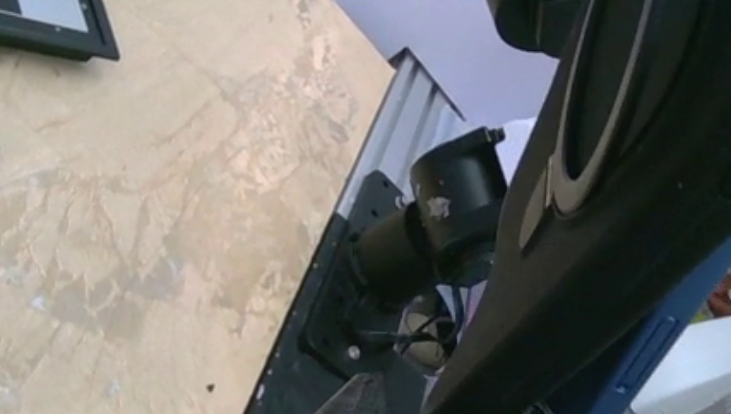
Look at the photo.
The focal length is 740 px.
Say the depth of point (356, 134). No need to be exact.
Approximately 0.66 m.
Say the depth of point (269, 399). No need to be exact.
Approximately 0.45 m.
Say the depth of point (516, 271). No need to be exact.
Approximately 0.13 m.
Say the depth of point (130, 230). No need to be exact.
Approximately 0.44 m.
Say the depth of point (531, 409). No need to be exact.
Approximately 0.12 m.
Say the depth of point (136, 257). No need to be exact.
Approximately 0.43 m.
